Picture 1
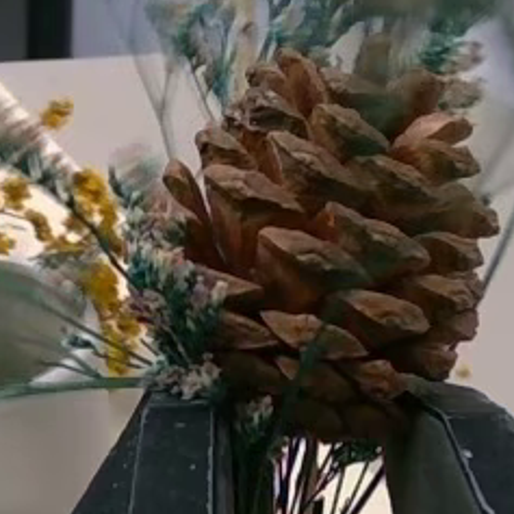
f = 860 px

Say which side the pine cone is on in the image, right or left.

right

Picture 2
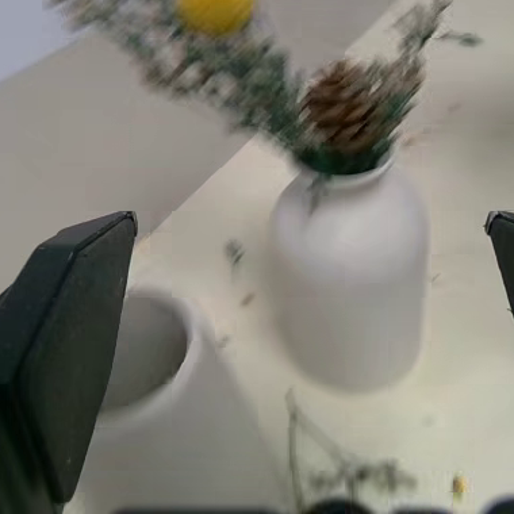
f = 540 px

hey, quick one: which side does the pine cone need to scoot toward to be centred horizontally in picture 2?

left

